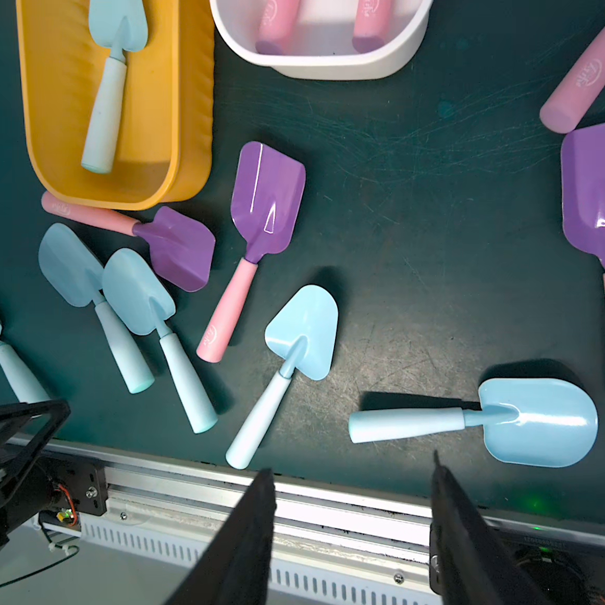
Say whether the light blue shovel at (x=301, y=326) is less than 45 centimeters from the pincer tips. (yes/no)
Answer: Yes
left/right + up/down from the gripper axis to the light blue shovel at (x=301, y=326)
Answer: Left: 4.4 centimeters; down: 8.5 centimeters
